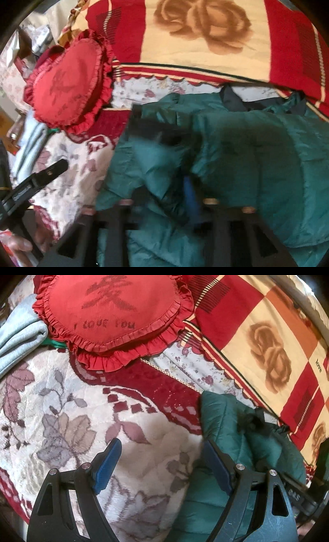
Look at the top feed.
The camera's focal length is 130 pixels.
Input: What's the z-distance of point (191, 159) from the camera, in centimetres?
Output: 13.3 cm.
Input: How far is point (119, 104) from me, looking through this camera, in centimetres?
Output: Roughly 36.4 cm from the viewpoint.
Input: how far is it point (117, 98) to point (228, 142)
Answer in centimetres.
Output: It comes to 34.3 cm.
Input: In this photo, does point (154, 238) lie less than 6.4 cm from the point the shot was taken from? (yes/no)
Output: no
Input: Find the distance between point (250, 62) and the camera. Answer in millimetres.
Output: It's roughly 149 mm from the lens.
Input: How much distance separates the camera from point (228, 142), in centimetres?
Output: It's about 13.0 cm away.
